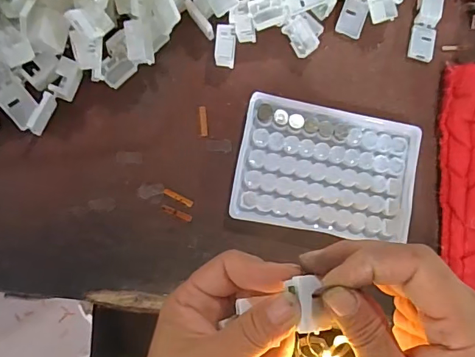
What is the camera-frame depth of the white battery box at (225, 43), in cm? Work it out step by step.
Opposite edges: (227, 24), (223, 67)
Actual size across the line of sight ≈ 3.2 cm
Apparent size = sqrt((227 - 223)^2 + (67 - 24)^2) = 43 px
Focal length ≈ 440 px
Distance from the camera = focal length * actual size / apparent size = 440 * 3.2 / 43 = 32.7 cm
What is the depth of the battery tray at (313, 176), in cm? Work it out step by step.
Opposite edges: (238, 153), (414, 184)
Actual size across the line of sight ≈ 13.2 cm
Apparent size = sqrt((414 - 238)^2 + (184 - 153)^2) = 179 px
Distance from the camera = focal length * actual size / apparent size = 440 * 13.2 / 179 = 32.4 cm
